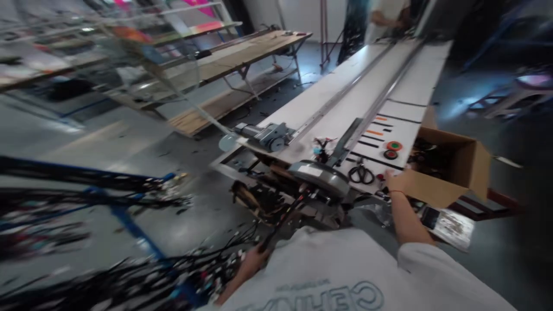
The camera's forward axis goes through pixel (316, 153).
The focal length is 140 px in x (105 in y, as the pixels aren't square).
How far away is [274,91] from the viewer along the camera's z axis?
96.15 inches

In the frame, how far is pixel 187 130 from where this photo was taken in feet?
6.127

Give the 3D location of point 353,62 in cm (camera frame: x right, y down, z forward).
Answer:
(36.4, -118.5, 133.6)

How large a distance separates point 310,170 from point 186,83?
4.625 feet

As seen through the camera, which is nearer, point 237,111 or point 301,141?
point 301,141

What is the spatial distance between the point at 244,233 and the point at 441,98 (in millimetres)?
3176

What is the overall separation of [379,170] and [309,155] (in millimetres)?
319

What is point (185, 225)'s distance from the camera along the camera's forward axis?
1.311 meters

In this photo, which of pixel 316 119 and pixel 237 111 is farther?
pixel 237 111

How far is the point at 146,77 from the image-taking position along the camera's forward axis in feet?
3.666

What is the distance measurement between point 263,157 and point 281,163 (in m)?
0.139

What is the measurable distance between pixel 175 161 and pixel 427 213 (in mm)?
2846

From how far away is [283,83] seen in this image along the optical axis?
252.3 cm

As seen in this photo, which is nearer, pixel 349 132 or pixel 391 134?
pixel 349 132

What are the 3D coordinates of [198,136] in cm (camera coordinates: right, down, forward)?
(-160.5, -32.2, 186.4)

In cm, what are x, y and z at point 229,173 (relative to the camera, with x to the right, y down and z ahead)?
(-42.6, 12.5, 67.0)

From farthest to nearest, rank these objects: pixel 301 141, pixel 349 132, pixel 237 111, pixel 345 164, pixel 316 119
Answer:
pixel 237 111 → pixel 316 119 → pixel 301 141 → pixel 345 164 → pixel 349 132

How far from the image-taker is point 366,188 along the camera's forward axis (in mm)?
533

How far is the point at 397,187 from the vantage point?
49.1 cm

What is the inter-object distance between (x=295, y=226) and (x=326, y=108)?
1.283 meters

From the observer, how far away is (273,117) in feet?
2.822

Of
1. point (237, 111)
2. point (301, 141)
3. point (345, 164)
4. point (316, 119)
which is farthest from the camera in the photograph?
point (237, 111)

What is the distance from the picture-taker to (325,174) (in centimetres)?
39.6
